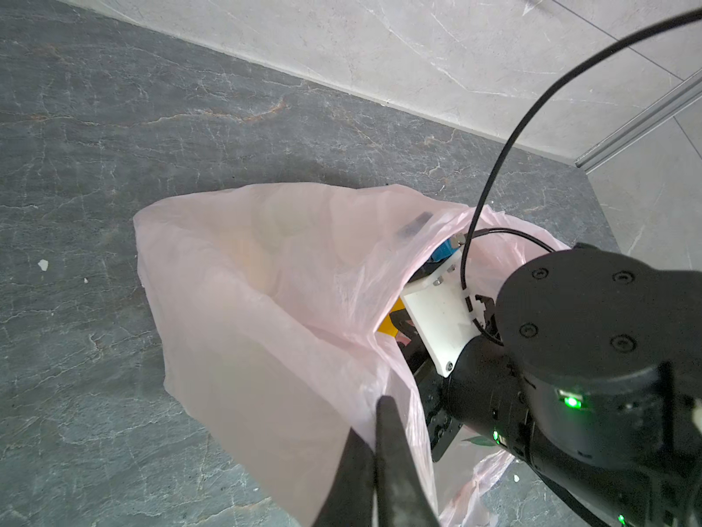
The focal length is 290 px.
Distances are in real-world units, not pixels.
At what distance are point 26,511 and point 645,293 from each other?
38.4cm

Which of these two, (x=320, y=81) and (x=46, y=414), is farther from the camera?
(x=320, y=81)

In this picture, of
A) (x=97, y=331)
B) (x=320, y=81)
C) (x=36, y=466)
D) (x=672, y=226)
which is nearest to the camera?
(x=36, y=466)

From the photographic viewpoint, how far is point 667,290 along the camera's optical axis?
0.086 m

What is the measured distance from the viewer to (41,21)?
37.2 cm

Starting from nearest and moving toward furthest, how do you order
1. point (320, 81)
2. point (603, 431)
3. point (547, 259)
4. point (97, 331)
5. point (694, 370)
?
point (694, 370), point (603, 431), point (547, 259), point (97, 331), point (320, 81)

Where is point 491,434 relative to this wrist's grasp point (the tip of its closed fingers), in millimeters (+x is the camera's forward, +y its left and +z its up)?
(75, -75, -47)

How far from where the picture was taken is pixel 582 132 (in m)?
0.649

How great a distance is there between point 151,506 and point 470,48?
0.670m

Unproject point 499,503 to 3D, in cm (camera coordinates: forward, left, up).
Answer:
(33.7, -17.3, -25.7)

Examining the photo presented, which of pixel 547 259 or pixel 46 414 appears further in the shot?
pixel 46 414

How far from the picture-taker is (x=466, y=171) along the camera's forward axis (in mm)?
538

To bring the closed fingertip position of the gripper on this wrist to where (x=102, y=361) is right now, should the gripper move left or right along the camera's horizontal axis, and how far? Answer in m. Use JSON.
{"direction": "left", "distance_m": 0.219}

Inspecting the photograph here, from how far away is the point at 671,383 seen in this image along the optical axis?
3.19 inches

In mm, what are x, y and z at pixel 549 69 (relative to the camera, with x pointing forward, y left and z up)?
(509, -377, 343)

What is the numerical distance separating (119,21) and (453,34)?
47.9 centimetres

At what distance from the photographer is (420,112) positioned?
55.7 cm

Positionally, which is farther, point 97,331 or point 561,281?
point 97,331

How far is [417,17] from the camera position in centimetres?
43.3

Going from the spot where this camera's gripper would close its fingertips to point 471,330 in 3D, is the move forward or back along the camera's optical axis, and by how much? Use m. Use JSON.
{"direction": "forward", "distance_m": 0.097}

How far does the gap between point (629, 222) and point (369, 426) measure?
0.898 m

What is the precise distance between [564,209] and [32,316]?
825 mm

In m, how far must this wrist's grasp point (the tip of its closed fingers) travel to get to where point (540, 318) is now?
0.069

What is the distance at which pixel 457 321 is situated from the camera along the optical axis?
0.188 meters

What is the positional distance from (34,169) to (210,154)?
0.510 feet

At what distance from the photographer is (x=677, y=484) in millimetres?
104

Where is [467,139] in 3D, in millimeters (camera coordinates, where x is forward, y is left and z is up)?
(579, -243, 239)
